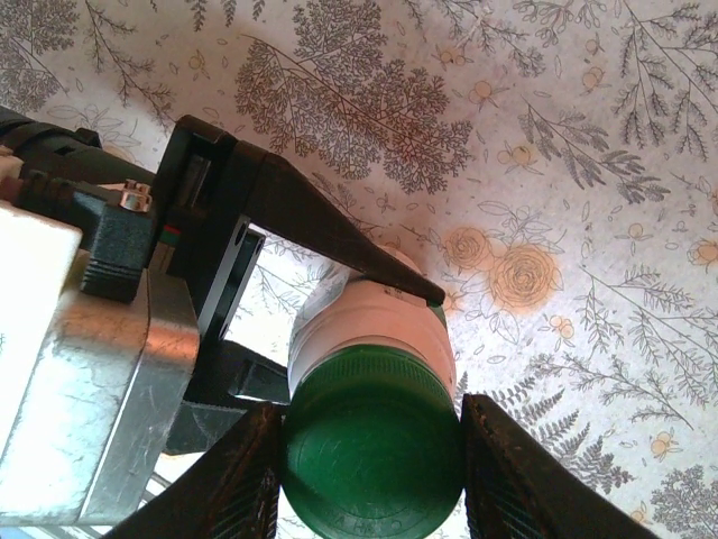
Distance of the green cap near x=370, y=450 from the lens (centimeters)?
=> Estimated at 8.7 cm.
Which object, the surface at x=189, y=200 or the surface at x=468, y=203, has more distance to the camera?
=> The surface at x=468, y=203 is further.
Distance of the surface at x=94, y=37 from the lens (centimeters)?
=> 27.5 cm from the camera.
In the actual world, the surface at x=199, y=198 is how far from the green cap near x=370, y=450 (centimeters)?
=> ~8.9 cm
